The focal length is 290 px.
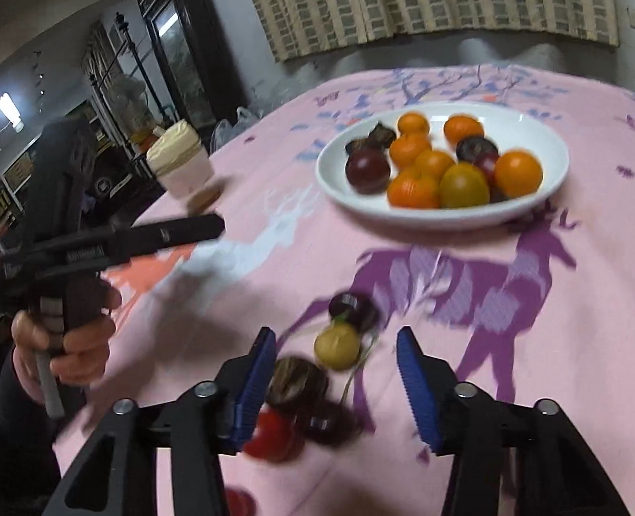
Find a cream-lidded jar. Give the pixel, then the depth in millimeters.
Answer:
(183, 164), 351 millimeters

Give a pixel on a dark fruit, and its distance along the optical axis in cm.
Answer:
[353, 309], 16.8 cm

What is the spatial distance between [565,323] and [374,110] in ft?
1.434

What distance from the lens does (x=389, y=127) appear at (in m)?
0.323

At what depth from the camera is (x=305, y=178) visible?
0.349 metres

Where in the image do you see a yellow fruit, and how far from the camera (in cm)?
[337, 345], 15.4 cm

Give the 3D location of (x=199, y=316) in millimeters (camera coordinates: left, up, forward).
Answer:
(105, -51, 240)

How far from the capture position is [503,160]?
0.528 ft

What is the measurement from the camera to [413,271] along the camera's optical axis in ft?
0.637

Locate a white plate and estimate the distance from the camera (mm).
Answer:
(545, 136), 211 mm

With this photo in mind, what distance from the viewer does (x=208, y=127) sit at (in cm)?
160.8

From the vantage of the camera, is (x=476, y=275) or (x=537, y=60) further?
(x=537, y=60)

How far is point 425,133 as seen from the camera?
0.299 metres

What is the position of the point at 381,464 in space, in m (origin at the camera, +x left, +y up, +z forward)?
(-0.030, -0.102, 0.116)

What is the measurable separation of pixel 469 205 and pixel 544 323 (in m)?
0.093

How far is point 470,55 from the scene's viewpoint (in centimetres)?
75.0

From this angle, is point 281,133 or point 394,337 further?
point 281,133

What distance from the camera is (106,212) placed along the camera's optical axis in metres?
3.121

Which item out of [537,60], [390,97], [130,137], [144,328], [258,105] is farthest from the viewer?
[130,137]

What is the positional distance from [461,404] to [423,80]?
0.617 meters

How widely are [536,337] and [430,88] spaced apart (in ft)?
1.607
